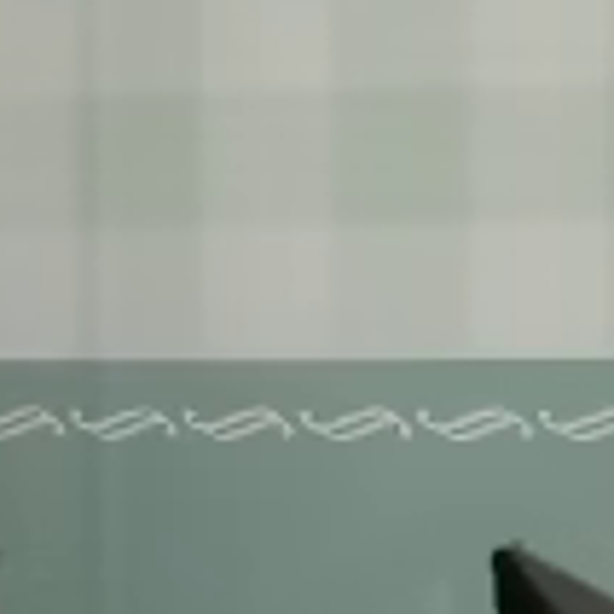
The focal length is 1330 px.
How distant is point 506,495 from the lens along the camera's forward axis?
0.408m

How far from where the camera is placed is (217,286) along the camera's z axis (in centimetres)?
41.7

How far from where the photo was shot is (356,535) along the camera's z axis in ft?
1.350

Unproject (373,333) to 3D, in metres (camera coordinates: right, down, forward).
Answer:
(0.021, 0.008, 0.414)

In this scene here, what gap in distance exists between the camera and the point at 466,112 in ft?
1.348

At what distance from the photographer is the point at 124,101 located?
417mm

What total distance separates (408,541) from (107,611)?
97 mm

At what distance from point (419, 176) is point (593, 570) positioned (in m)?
0.131

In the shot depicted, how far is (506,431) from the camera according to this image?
41.0 centimetres

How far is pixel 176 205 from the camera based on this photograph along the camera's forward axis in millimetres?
417

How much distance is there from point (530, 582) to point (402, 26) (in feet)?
0.856

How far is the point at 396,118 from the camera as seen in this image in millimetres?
412

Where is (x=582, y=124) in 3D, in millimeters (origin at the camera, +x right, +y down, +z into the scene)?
(83, -55, 409)

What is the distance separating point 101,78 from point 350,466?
14.5 centimetres

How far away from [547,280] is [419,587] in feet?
0.335

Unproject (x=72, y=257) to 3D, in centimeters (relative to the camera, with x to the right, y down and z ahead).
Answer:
(-7.5, -1.6, 41.9)

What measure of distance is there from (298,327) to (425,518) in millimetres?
71

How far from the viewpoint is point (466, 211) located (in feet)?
1.351
